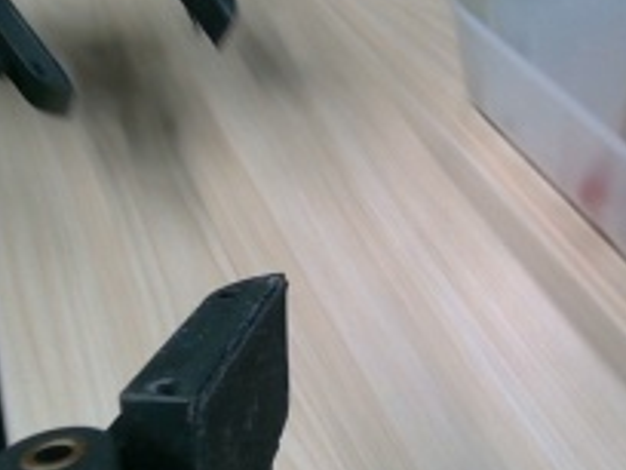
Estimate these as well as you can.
the surface at x=375, y=216 depth - 25.3 centimeters
the surface at x=62, y=305 camera depth - 25.3 centimeters
the surface at x=609, y=170 camera distance - 19.3 centimeters
true distance the surface at x=142, y=235 to the surface at x=609, y=170 - 17.2 centimeters
the surface at x=142, y=235 distance from lens - 26.9 centimeters
lens-to-surface at x=194, y=357 distance - 7.8 centimeters
depth gap the surface at x=467, y=102 vs the surface at x=560, y=176 - 6.0 centimeters
